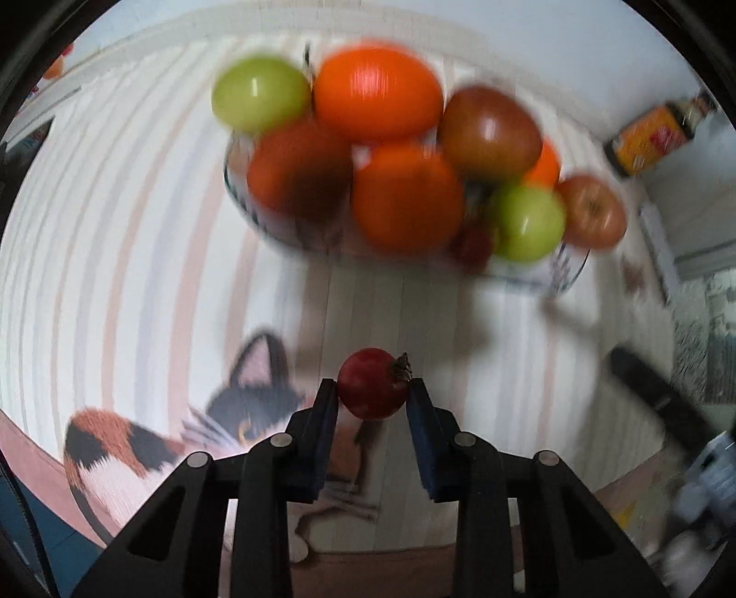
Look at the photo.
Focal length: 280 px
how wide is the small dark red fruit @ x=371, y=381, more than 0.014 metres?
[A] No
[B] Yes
[B]
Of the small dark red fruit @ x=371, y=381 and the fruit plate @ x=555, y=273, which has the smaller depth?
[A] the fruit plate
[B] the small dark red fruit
[B]
